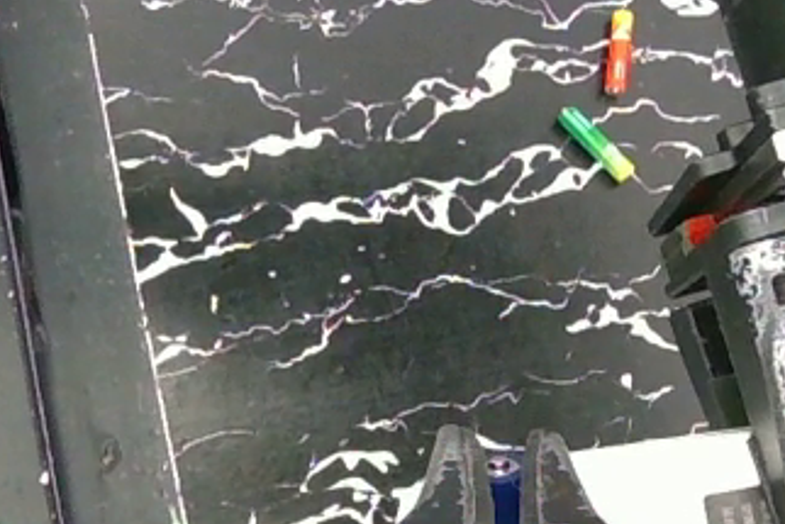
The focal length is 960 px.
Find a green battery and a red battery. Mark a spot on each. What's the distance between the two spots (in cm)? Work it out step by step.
Green battery: at (593, 142), depth: about 44.9 cm
Red battery: at (618, 52), depth: about 46.6 cm
Gap in the image plane: about 4.9 cm
Depth gap = 46.6 - 44.9 = 1.7 cm
Distance = sqrt(gap in the image plane^2 + depth gap^2) = sqrt(4.9^2 + 1.7^2) = 5.2 cm
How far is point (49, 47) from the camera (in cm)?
38.8
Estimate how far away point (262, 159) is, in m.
0.402
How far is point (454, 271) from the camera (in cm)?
41.9
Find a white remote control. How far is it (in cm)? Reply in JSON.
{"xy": [649, 517], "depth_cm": 15.6}
